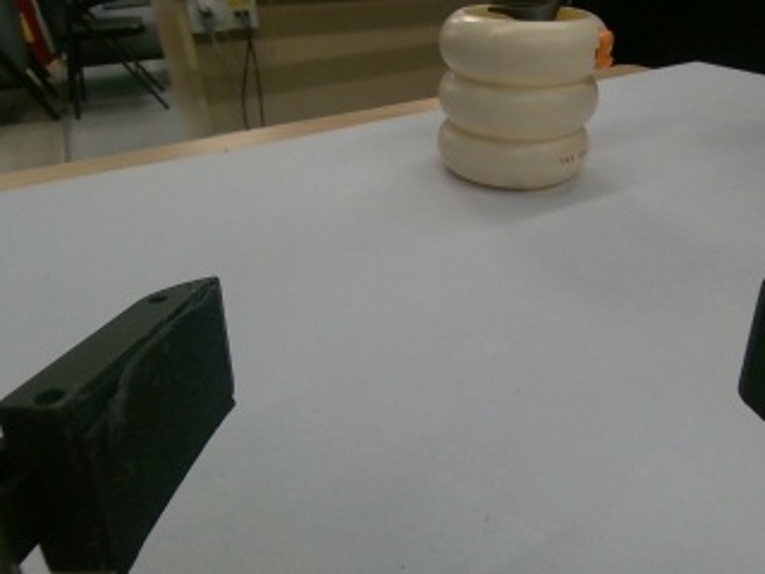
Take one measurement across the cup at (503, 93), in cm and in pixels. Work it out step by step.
True size ≈ 9.8 cm
Opposite edges: (438, 91), (596, 98)
Size in pixels = √((596 − 438)² + (98 − 91)²) = 158 px
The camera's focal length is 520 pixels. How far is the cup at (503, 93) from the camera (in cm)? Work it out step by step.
Distance = focal length × true size ÷ size in pixels = 520 × 9.8 ÷ 158 = 32.3 cm
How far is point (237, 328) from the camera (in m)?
0.22
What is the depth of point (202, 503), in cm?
15.6
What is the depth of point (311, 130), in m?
0.48
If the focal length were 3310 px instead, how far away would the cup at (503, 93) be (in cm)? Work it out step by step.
Distance = focal length × true size ÷ size in pixels = 3310 × 9.8 ÷ 158 = 205.3 cm
